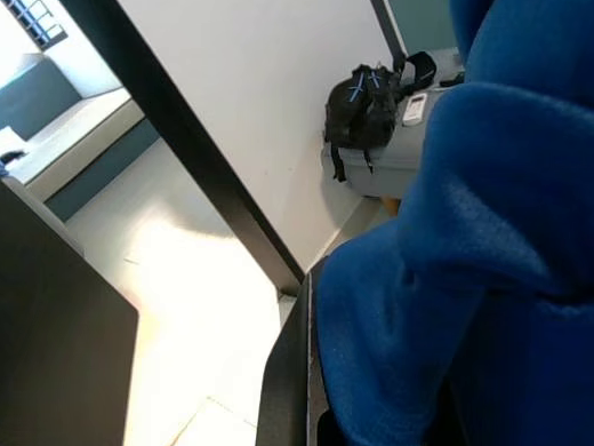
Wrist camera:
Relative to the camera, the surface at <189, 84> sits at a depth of 95.0 cm.
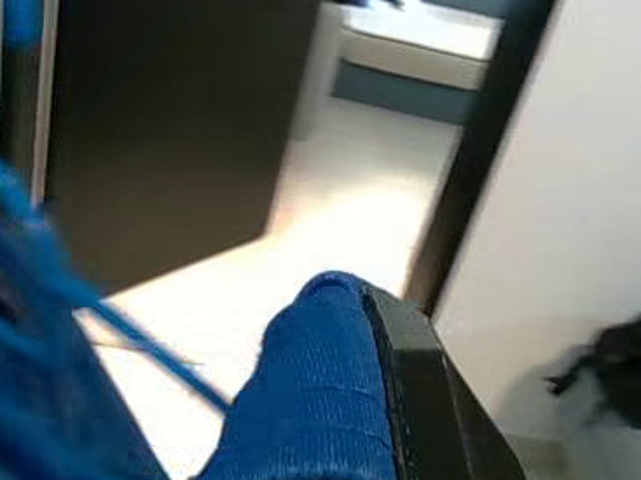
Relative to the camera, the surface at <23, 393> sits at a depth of 21.2 cm.
